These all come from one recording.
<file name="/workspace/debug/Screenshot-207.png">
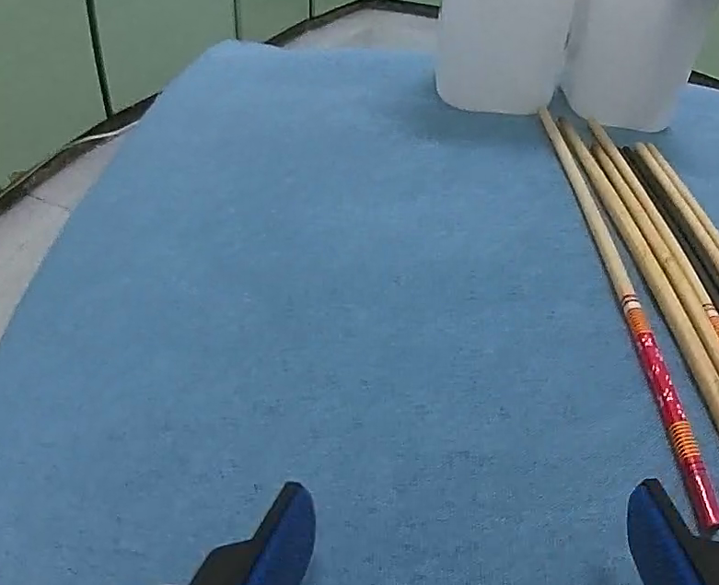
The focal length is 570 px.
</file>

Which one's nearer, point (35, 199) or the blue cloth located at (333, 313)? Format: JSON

{"value": "blue cloth located at (333, 313)"}

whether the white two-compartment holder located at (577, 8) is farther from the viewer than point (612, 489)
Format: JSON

{"value": true}

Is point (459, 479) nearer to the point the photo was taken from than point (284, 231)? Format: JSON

{"value": true}

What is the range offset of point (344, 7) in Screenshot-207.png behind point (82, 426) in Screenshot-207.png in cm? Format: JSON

{"value_cm": 200.9}

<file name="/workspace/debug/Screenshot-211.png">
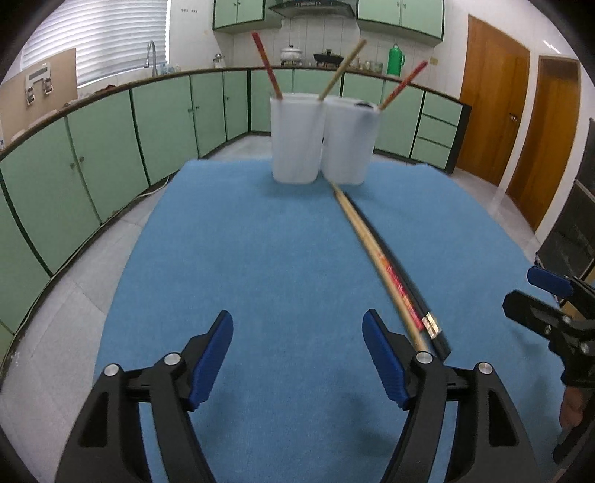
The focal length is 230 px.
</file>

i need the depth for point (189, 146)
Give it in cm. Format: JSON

{"value_cm": 145.0}

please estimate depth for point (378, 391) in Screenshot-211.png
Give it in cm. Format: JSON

{"value_cm": 13.2}

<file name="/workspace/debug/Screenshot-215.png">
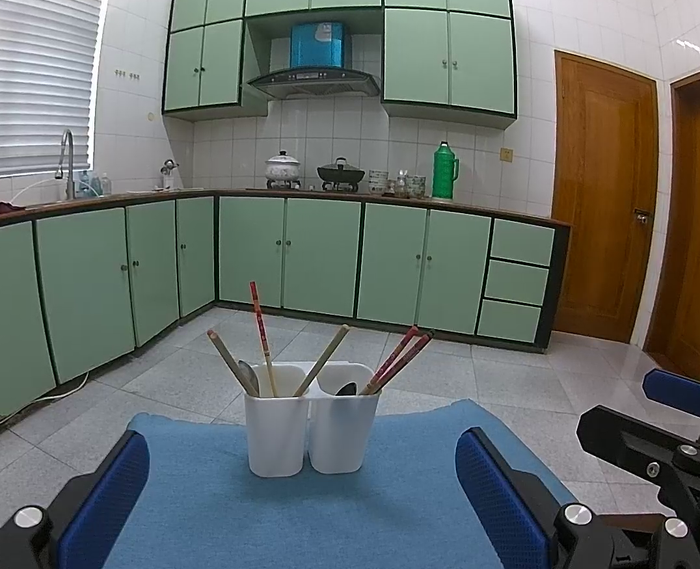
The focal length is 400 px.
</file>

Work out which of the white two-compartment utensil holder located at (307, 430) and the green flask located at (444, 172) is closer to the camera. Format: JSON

{"value": "white two-compartment utensil holder"}

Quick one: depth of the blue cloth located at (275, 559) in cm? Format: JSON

{"value_cm": 31.8}

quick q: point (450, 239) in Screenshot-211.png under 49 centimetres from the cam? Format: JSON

{"value": true}

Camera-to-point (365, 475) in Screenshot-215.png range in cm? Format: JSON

{"value_cm": 46.1}

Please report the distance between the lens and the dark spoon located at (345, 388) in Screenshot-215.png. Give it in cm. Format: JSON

{"value_cm": 42.3}

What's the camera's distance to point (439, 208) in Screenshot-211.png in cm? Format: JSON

{"value_cm": 31.5}

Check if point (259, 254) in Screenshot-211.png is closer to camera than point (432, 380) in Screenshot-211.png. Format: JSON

{"value": false}

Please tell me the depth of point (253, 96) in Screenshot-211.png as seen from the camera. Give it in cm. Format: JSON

{"value_cm": 192.9}

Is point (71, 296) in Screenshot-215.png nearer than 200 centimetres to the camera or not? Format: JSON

{"value": true}

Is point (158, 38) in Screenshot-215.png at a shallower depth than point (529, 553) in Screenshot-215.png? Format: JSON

{"value": false}

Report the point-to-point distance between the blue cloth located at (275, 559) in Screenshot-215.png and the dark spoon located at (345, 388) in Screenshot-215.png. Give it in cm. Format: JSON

{"value_cm": 19.8}

